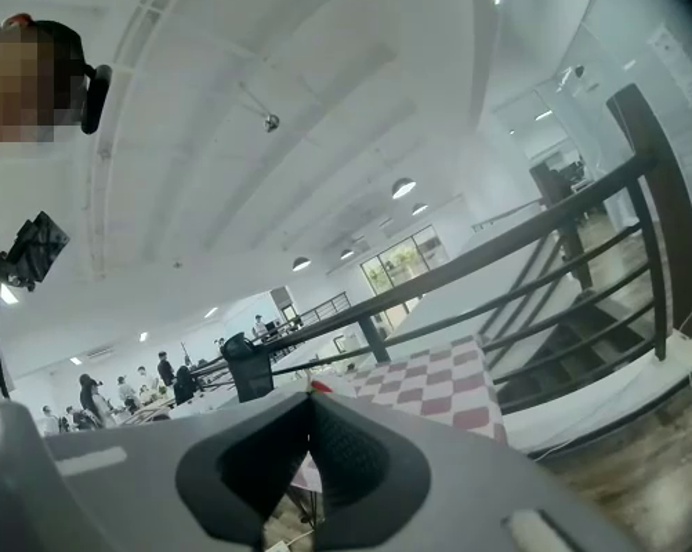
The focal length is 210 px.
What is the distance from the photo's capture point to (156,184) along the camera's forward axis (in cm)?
236.6

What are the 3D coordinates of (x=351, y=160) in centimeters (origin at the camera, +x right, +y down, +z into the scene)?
(17.7, -258.8, 447.4)

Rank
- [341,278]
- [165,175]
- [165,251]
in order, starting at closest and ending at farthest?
[165,175], [165,251], [341,278]

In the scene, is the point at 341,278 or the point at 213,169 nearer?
the point at 213,169

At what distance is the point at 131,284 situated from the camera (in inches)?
128.72

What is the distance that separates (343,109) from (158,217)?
3807 mm

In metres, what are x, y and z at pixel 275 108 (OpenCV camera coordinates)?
(-0.942, -2.517, 2.566)

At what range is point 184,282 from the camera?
164.64 inches

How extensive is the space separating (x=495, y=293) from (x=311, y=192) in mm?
4223

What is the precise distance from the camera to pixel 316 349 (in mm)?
5670

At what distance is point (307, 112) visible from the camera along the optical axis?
2.918 m

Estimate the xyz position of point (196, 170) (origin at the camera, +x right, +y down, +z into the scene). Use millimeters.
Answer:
(-2302, -1759, 2671)

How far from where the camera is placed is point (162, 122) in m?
1.713

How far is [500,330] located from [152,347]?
6.964 metres

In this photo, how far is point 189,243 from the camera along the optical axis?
3.963 metres

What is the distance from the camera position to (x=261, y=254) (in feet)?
18.850

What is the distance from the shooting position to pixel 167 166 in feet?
7.450

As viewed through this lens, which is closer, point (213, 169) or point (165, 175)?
point (165, 175)

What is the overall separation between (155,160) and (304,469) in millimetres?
3754

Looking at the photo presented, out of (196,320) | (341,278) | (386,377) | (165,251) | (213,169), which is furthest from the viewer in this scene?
(341,278)

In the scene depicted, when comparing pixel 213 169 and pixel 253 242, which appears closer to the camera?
pixel 213 169

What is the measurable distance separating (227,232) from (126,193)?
2.404m

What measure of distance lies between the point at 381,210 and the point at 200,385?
21.167ft
